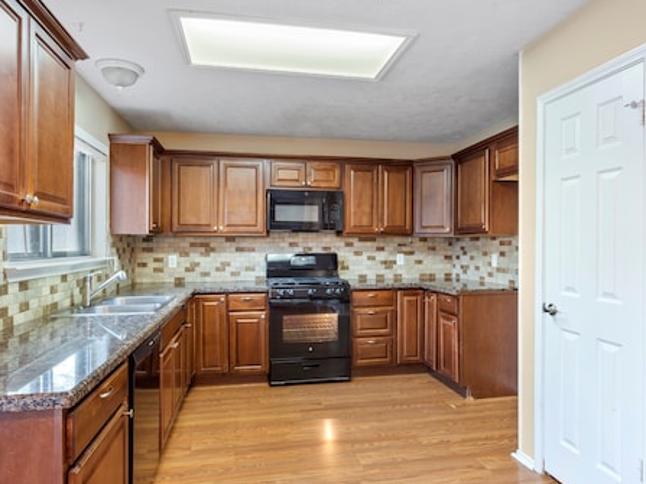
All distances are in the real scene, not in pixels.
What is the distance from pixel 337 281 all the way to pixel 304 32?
83.2 inches

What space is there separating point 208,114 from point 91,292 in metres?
1.72

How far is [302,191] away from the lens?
4.19 metres

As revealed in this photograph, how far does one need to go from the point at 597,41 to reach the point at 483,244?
2.42 meters

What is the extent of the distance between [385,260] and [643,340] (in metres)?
3.05

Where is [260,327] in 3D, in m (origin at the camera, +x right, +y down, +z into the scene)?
(-0.54, 0.76, 3.86)

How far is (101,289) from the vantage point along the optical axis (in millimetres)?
2933

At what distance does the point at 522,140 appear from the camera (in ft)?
8.01

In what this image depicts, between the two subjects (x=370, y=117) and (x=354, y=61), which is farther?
(x=370, y=117)

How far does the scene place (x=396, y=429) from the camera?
2856mm

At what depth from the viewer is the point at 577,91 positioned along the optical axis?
2.03 m

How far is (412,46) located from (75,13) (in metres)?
1.67

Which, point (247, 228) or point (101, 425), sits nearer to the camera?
point (101, 425)

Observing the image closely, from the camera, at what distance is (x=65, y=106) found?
177cm

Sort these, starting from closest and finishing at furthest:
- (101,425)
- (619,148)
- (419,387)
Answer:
(101,425) < (619,148) < (419,387)

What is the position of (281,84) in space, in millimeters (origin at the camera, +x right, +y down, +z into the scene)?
(-277, -1061, 2993)

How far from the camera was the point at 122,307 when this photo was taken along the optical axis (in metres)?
2.79

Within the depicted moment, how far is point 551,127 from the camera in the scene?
2200 mm

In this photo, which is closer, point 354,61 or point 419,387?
point 354,61

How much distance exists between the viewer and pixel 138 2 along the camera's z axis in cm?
202

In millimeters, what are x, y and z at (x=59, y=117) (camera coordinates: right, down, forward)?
(-999, -472, 1720)

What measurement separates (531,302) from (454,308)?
119 cm

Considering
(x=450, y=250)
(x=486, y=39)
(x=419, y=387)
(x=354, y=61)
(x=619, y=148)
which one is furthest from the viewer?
(x=450, y=250)
